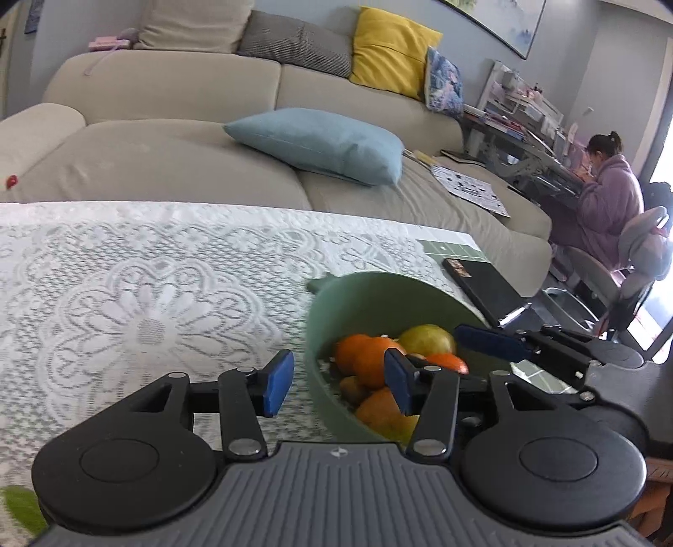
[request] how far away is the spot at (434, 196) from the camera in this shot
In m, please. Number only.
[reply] 0.868
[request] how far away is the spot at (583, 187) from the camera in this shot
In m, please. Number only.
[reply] 1.120
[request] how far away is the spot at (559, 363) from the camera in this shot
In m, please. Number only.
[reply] 0.147
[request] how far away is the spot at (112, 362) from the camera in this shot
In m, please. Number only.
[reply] 0.225
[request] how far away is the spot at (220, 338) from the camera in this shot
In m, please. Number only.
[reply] 0.291
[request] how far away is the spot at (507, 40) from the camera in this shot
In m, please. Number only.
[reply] 1.238
